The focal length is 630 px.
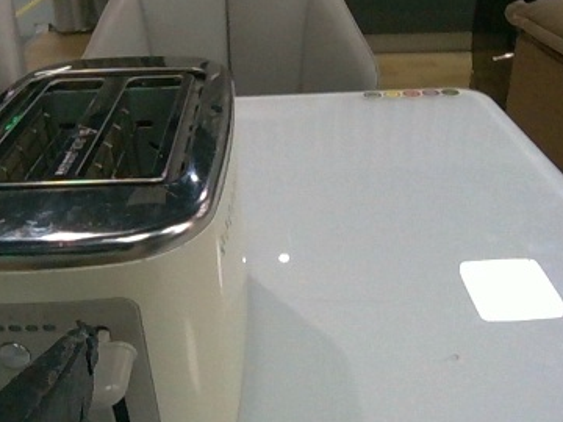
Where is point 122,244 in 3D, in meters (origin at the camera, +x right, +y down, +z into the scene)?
(-0.065, 0.014, 0.257)

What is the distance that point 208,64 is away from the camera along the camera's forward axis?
43.8 centimetres

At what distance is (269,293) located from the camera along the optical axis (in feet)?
1.707

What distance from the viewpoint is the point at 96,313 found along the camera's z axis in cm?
26.8

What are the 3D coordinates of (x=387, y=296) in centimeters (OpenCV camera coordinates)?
(8.7, 7.0, 51.8)

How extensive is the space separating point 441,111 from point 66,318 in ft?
2.183

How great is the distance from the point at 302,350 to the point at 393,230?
182mm

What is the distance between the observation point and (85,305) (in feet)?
0.871

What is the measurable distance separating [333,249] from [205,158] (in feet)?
0.921

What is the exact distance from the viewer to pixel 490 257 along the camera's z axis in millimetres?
561

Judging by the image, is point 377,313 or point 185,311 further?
point 377,313

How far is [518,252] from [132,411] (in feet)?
1.299

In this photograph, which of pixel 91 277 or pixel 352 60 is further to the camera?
pixel 352 60

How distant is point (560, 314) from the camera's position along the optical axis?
497 millimetres

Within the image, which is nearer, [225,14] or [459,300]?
[459,300]

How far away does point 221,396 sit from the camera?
343mm

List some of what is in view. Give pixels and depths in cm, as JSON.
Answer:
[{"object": "cream toaster", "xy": [71, 280], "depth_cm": 25.8}]

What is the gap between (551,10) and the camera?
160.8 cm
